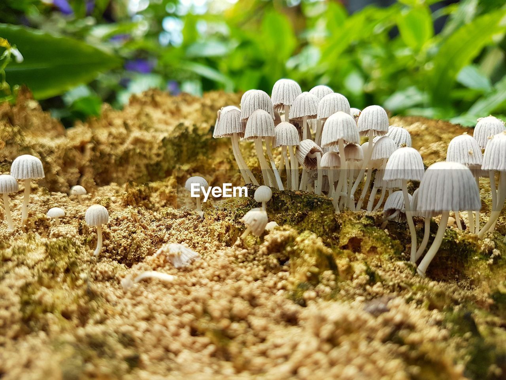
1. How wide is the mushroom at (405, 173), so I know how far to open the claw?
0.8 centimeters
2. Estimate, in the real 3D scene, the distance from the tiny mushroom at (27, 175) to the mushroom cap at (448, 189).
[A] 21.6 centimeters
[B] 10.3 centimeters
B
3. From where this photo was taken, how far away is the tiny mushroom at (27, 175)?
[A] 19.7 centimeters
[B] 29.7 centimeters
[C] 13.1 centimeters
C
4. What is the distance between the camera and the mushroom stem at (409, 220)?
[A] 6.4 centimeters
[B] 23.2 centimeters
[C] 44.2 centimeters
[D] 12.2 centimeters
D
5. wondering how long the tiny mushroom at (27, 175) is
1.7 centimeters
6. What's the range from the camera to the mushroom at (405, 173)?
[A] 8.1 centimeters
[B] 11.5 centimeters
B
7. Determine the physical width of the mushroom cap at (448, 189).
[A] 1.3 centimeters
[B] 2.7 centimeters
A
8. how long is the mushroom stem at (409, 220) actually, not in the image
2.0 centimeters
